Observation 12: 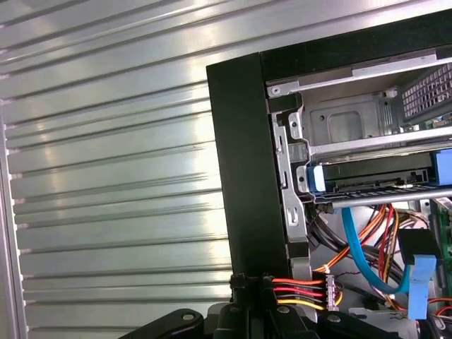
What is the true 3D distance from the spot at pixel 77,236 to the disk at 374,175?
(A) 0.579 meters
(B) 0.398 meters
B

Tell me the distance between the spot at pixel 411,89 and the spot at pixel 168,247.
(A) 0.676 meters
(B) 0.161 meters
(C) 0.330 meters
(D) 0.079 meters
C

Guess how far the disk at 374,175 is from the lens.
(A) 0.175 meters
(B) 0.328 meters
A

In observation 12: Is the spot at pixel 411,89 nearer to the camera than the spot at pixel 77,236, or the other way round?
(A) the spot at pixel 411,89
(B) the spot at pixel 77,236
A

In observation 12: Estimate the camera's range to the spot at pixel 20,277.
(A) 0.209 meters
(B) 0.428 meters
B

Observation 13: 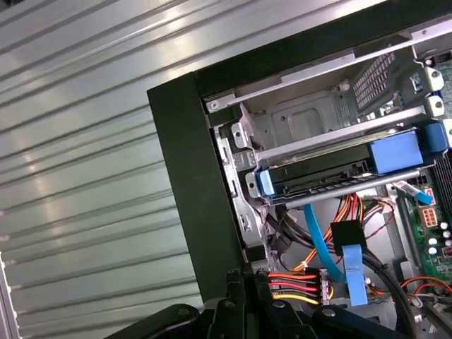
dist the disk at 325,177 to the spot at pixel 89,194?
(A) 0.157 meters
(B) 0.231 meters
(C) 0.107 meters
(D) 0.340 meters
D

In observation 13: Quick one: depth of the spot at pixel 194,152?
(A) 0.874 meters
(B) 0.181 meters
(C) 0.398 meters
B

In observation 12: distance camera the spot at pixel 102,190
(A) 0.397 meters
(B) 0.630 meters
A

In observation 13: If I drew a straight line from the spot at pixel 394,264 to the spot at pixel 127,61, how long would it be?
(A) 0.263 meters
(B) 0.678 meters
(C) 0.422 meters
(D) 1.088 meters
C

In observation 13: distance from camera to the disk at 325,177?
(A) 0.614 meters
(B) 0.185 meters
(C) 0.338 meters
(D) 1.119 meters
B

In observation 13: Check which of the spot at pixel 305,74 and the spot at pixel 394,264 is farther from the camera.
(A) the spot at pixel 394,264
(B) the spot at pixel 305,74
A

